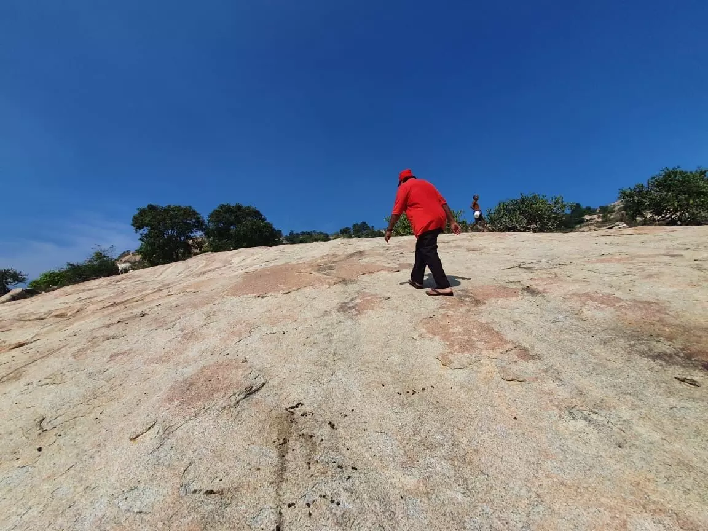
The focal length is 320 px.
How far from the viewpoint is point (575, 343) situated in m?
2.74

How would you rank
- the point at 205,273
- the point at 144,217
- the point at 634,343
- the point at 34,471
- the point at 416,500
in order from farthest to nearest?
1. the point at 144,217
2. the point at 205,273
3. the point at 634,343
4. the point at 34,471
5. the point at 416,500

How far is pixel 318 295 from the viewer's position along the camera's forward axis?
459 cm

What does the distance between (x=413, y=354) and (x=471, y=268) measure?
10.1 feet

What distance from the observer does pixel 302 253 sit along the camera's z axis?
8.45 m

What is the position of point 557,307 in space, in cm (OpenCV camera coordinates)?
(219, 45, 344)

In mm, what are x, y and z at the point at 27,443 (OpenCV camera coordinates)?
(-2322, 1267, 2283)

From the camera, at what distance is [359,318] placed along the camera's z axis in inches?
146

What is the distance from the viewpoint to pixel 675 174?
1395cm

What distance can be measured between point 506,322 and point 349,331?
160cm

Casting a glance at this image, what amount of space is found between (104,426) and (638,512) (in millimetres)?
3239

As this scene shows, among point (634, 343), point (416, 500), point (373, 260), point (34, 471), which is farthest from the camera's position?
point (373, 260)

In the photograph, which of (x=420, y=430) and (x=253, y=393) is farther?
(x=253, y=393)

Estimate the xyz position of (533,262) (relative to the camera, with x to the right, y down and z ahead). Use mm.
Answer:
(2994, -46, 5340)

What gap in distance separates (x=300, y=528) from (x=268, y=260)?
23.1 feet

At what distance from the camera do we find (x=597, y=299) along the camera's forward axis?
345 cm

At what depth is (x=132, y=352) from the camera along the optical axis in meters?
3.52

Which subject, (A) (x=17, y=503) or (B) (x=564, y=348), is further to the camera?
(B) (x=564, y=348)

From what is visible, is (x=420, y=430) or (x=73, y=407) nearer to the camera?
(x=420, y=430)

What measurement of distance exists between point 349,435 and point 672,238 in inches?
282

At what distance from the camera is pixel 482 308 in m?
3.59

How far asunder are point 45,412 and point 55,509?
1279mm

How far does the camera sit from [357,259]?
6688mm
